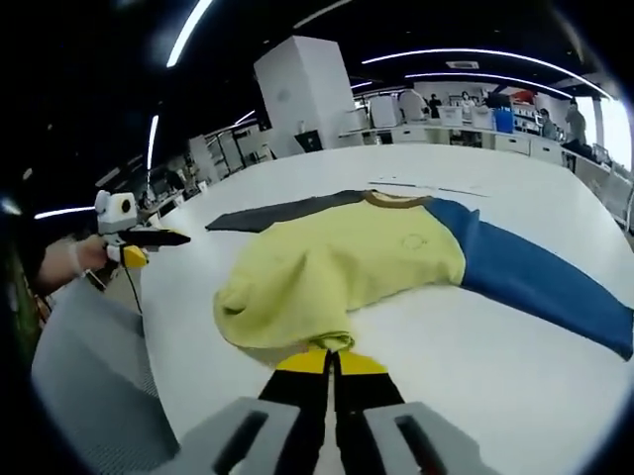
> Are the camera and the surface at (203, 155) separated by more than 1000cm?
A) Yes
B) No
B
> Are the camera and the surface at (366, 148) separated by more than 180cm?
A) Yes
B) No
B
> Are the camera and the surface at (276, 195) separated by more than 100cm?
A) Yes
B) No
B
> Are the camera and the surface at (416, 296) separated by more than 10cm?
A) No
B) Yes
B
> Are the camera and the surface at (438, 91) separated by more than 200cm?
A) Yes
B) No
A
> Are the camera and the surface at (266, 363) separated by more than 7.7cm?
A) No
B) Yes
B
